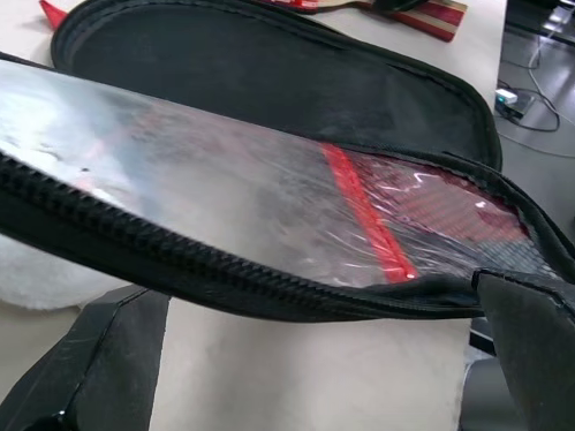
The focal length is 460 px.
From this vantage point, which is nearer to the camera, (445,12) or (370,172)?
(370,172)

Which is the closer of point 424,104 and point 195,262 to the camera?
point 195,262

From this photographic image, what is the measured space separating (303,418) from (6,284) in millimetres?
100

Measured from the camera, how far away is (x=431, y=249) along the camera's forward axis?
0.155 m

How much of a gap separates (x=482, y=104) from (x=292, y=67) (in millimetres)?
125

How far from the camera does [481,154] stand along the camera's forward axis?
0.873 feet

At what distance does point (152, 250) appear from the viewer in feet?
0.196

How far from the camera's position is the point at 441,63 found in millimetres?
355

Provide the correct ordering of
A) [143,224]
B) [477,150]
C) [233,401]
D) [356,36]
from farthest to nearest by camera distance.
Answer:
[356,36], [477,150], [233,401], [143,224]

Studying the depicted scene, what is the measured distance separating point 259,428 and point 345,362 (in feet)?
0.135

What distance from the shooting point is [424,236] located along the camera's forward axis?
5.99 inches

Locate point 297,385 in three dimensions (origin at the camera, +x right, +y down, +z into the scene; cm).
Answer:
(0.4, 5.9, 15.5)

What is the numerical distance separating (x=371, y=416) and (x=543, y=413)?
87 mm

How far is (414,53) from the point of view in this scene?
35.9 centimetres

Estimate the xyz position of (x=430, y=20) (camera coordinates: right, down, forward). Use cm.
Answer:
(11.6, -15.9, 37.7)

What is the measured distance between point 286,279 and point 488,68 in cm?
35.5

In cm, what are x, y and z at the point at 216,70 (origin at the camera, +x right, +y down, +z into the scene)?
(-4.2, -8.5, 27.0)

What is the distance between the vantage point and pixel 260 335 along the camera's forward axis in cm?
16.3

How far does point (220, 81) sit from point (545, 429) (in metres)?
0.235

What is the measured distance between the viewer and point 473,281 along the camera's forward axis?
4.21 inches

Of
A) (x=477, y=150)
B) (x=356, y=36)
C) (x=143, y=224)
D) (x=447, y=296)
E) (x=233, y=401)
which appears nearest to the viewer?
(x=143, y=224)

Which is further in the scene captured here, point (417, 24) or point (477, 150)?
point (417, 24)

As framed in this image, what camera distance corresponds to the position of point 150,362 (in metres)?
0.088
